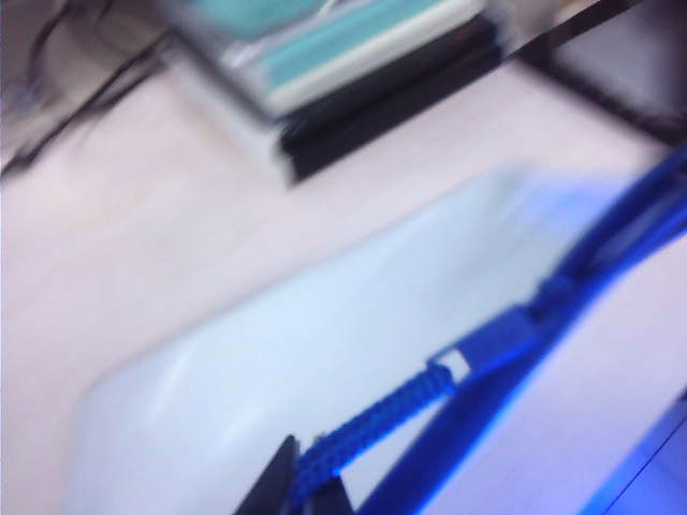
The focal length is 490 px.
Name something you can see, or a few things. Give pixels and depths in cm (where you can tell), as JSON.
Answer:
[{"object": "blue zipper", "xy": [612, 241]}, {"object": "bag", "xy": [246, 397], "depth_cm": 32.9}]

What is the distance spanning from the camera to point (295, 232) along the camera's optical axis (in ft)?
1.34

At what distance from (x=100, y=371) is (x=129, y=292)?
0.211ft

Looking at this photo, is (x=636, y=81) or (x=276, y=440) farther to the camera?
(x=636, y=81)

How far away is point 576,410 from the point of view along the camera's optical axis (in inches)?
12.58

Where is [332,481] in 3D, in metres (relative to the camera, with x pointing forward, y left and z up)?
(0.082, 0.003, -0.037)

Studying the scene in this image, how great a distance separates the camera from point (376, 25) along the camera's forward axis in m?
0.44

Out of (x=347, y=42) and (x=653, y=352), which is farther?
(x=347, y=42)

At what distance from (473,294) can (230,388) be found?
190 millimetres

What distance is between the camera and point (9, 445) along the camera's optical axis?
0.32 metres

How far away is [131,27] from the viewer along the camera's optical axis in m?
0.51

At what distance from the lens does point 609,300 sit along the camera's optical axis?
0.36 m

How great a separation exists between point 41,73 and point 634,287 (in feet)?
1.91

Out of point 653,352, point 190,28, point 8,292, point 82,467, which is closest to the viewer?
point 82,467

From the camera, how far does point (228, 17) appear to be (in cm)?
41.6

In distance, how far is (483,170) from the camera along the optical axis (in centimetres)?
44.2

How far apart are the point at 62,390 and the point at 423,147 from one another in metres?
0.35

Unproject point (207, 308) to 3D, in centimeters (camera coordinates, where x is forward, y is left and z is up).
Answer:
(36.8, 10.9, -3.8)
